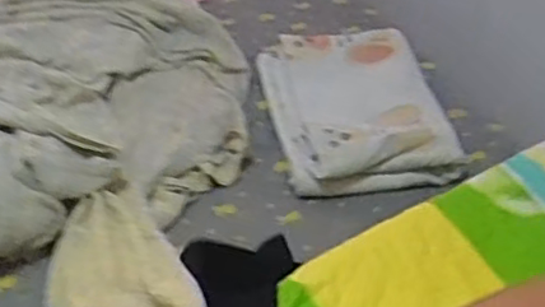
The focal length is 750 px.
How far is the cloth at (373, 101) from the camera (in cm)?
139.5
